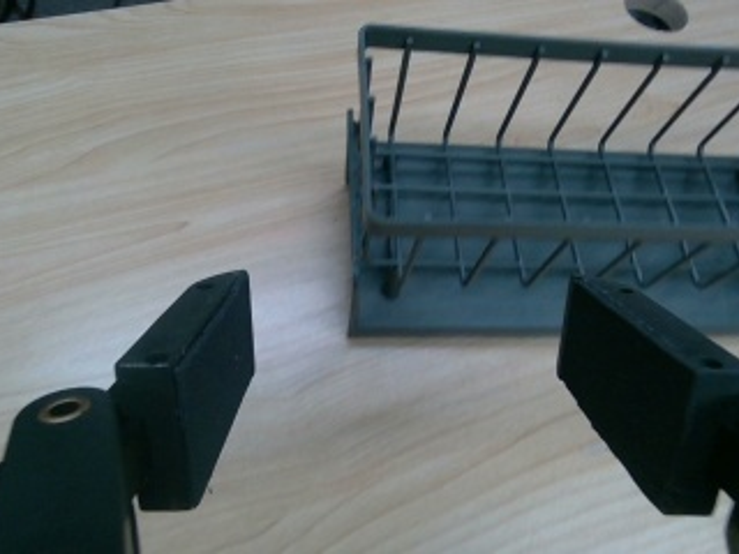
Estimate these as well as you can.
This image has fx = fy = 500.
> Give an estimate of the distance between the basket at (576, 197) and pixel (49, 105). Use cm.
30.3 centimeters
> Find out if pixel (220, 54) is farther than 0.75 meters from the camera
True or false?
False
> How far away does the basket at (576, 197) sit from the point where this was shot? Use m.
0.267 meters
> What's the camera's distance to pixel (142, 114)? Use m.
0.292 meters
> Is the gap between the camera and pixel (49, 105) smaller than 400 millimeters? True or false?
True
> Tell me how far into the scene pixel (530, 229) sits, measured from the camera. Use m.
0.194 meters
